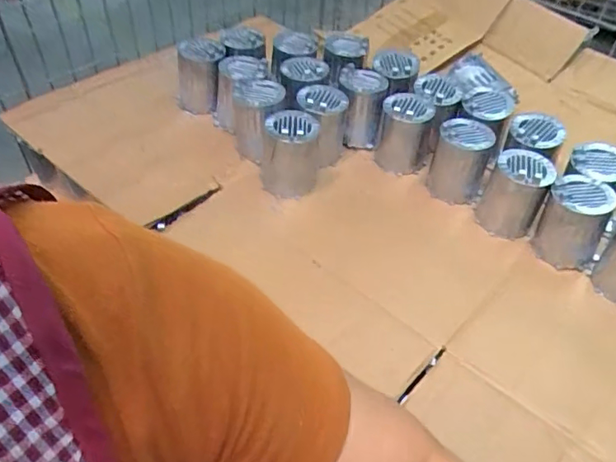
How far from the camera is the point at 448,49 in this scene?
50.58 inches

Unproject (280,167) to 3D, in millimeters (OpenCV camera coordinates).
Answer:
(-45, -107, 899)

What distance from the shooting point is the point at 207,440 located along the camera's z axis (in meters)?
0.23

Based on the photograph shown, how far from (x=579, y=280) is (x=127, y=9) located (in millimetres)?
984

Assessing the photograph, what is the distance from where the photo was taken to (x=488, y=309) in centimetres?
74.2

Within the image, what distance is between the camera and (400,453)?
0.33 m

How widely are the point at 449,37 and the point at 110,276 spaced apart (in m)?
1.22

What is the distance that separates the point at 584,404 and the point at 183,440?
594 millimetres

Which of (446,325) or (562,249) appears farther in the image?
(562,249)

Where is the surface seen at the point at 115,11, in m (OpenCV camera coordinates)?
(-0.388, -0.441, 1.082)

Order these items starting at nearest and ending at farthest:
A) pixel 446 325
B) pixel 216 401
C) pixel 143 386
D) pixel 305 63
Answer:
pixel 143 386
pixel 216 401
pixel 446 325
pixel 305 63

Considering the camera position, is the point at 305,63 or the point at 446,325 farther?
the point at 305,63

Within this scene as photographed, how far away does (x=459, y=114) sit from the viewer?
93.1 centimetres

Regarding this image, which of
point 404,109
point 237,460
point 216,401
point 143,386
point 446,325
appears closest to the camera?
point 143,386

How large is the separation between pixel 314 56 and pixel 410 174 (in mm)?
285

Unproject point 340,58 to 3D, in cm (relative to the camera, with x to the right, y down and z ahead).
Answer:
(5.9, -31.6, 98.8)

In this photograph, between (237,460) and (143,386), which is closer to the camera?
(143,386)

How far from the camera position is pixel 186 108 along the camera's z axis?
1.02 m

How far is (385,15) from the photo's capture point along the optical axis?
4.225ft

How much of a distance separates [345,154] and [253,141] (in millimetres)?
190

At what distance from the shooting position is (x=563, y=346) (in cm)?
71.2

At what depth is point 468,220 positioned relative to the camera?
88.4cm

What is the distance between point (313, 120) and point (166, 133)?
0.973 feet
